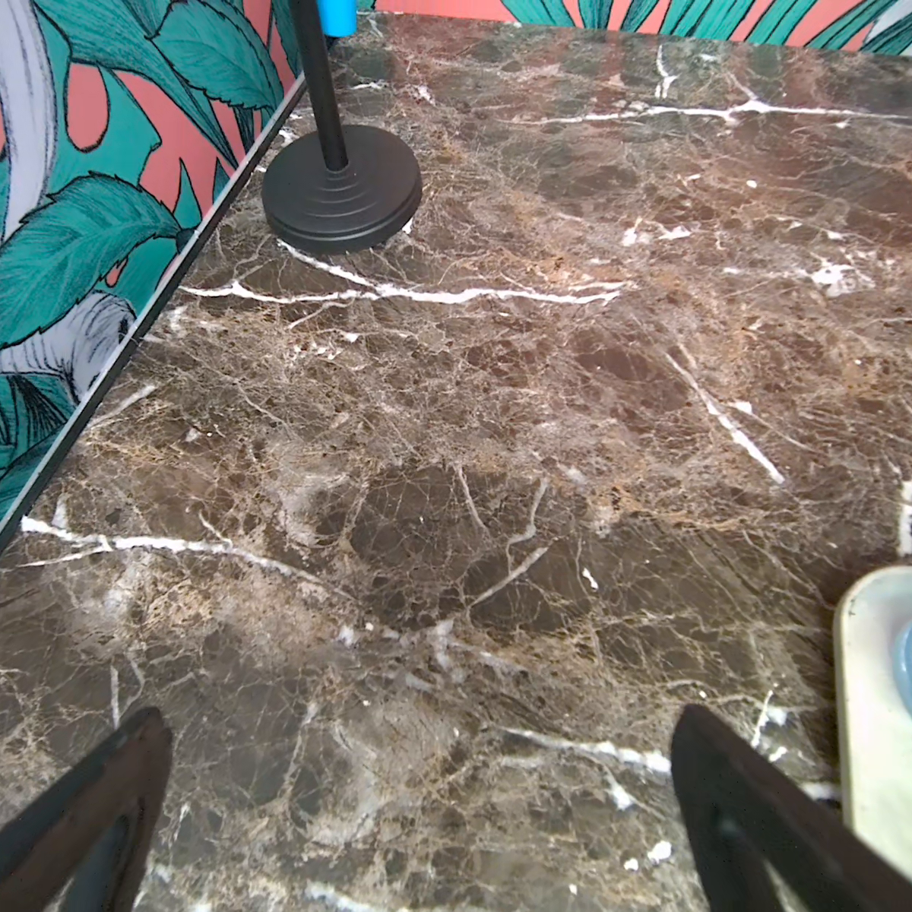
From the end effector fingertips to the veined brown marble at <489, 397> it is 21.1 centimeters.
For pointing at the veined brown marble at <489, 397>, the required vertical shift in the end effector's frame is down.
